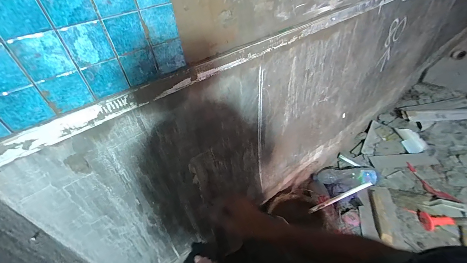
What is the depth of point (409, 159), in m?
1.250
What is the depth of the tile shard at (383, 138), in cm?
135.0
